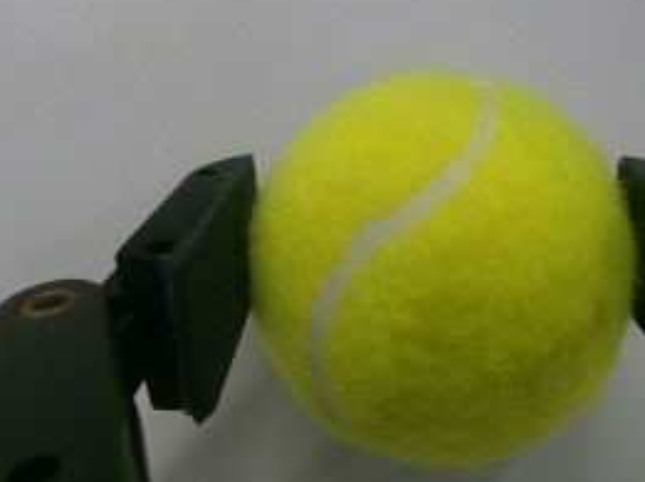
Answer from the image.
Question: Measured side to side, is the tennis ball larger than 0.1 metres?
Answer: no

